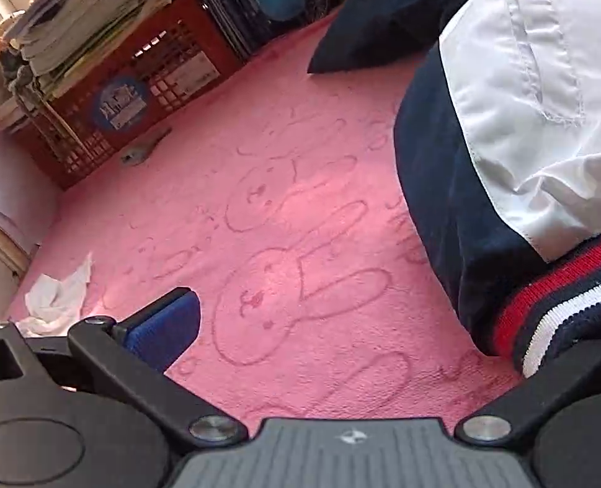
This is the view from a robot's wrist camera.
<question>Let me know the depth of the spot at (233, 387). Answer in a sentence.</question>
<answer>That's 208 mm.</answer>
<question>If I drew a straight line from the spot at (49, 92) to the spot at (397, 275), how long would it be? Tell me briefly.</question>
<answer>Straight line: 534 mm.</answer>
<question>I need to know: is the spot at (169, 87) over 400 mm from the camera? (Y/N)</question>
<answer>Y</answer>
